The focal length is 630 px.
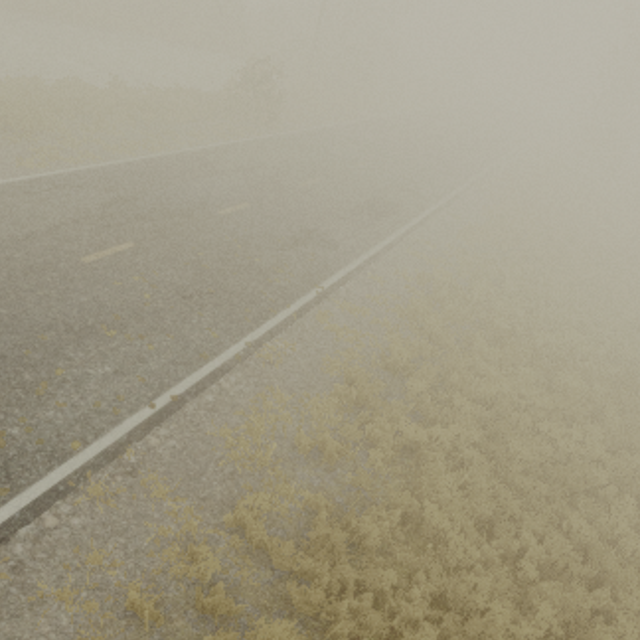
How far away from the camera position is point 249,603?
772 cm

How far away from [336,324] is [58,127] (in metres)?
11.1

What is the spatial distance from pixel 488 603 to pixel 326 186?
1651 centimetres

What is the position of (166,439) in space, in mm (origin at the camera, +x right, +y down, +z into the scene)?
(-2343, 1847, 9672)

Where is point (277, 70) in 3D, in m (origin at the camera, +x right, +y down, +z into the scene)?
(-1.76, -10.40, 27.02)

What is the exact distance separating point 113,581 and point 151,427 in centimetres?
273

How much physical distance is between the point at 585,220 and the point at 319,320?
23.2 metres

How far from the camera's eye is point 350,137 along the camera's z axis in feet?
99.6

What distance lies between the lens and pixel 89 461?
8.68 m

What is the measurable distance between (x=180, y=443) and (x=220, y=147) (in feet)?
49.8

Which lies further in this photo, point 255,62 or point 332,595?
point 255,62

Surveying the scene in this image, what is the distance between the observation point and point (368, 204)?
22.3 meters

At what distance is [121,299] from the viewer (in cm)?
1211

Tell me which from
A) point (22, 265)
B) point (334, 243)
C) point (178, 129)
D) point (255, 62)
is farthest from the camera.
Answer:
point (255, 62)

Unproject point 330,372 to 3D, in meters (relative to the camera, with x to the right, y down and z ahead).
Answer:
(0.23, 1.07, 12.71)

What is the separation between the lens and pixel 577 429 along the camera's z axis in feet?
43.6

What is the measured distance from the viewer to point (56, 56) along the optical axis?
27.9 m

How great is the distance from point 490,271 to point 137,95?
15095 millimetres

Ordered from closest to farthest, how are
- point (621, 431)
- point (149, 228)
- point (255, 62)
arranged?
point (621, 431)
point (149, 228)
point (255, 62)

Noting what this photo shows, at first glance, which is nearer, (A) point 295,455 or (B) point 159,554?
(B) point 159,554
